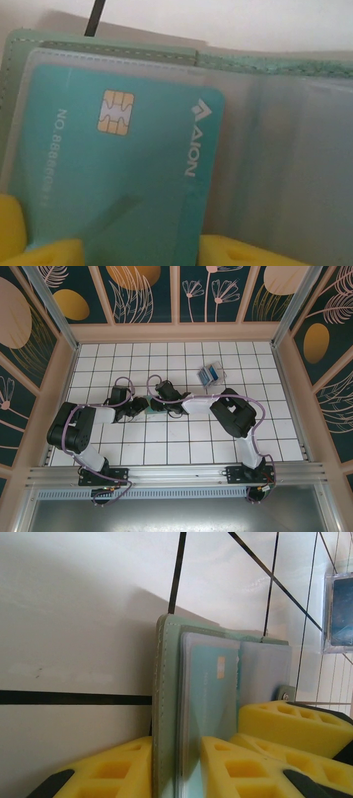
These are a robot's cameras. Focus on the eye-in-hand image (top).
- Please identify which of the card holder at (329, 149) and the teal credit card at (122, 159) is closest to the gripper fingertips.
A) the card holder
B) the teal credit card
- B
